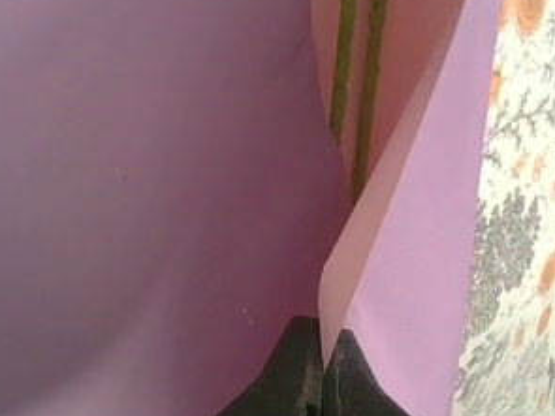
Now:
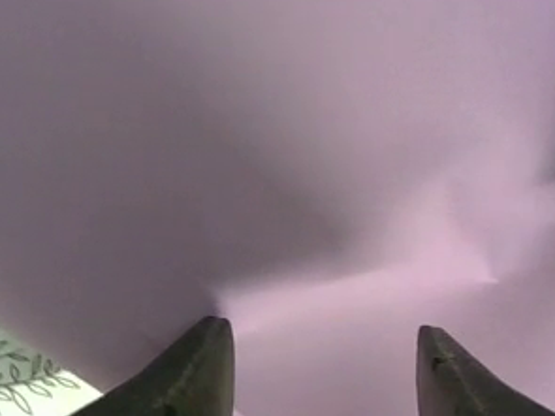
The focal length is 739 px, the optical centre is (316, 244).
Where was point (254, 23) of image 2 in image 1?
[82, 394]
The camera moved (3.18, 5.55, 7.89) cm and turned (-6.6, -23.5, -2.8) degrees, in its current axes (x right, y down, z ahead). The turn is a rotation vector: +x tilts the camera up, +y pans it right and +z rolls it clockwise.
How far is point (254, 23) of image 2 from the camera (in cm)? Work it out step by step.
Same point in image 1: (82, 394)
Lens distortion: small
Corrected for the turn = (82, 394) rotated by (6.6, 23.5, 2.8) degrees = (390, 298)
Shift in y = 298 - 23 = 275 px
Pixels from centre = 298 - 244 = 54 px
Depth = (focal length · move down - pixels from centre · move ahead) / shift = (739 · 5.55 - 54 · 7.89) / 275 = (4101.45 - 426.06) / 275 = 3675.39 / 275 = 13.4 cm
